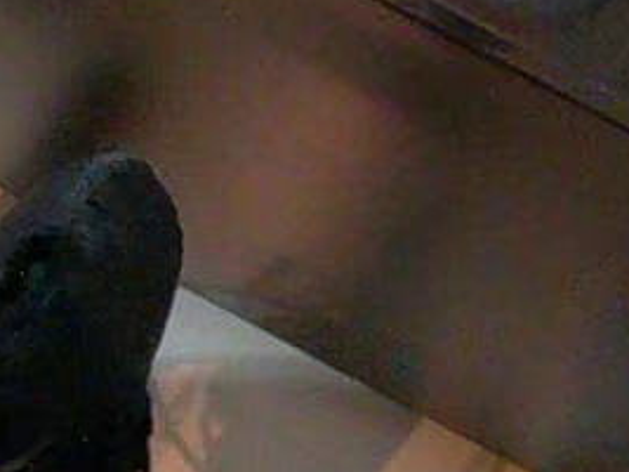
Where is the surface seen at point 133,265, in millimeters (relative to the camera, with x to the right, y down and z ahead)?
(-17, 3, 93)

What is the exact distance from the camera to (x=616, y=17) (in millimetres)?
255

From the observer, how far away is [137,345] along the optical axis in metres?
0.09

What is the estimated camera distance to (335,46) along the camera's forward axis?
30.2cm

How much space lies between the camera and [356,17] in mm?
282

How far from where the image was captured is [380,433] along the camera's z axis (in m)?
0.77

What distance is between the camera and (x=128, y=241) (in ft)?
0.31

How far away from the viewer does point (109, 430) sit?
8.2cm

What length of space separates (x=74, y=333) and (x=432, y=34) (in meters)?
0.21

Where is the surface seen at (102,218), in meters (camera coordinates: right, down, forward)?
(-0.019, -0.002, 0.090)

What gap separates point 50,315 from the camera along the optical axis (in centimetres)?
7.7

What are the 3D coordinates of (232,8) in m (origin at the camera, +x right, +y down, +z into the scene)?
(-0.027, -0.075, 0.312)

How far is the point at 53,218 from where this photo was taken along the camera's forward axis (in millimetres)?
83
